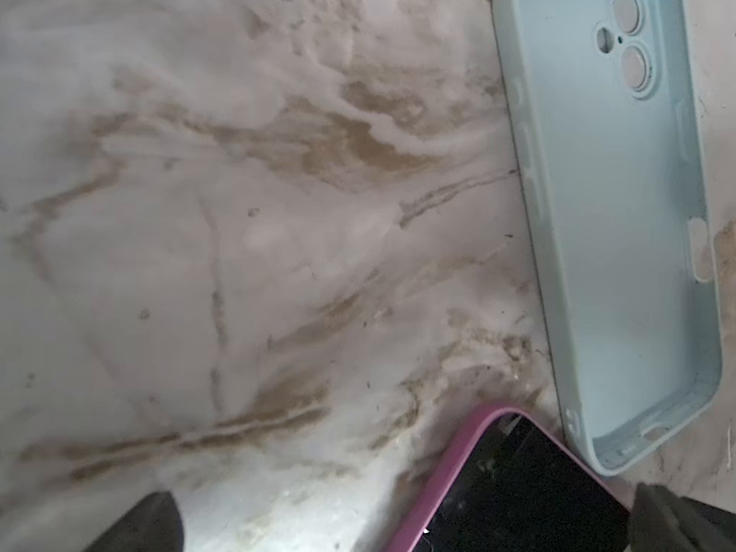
how far left-right is the empty light blue phone case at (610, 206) relative to the hand
In cm, please. Answer in a sentence.
Answer:
Lining my fingers up with the empty light blue phone case takes a sideways move of 7.1 cm to the right.
What's the z-distance of the empty light blue phone case from the camera (cm)? Answer in a sentence.
Answer:
The distance from the camera to the empty light blue phone case is 16.6 cm.
Report the empty light blue phone case's offset above or below the gripper's aim line in the tool frame. In cm, please. Answer in a sentence.
Answer:
In the tool frame, the empty light blue phone case's up/down displacement from the approach line is 2.3 cm up.
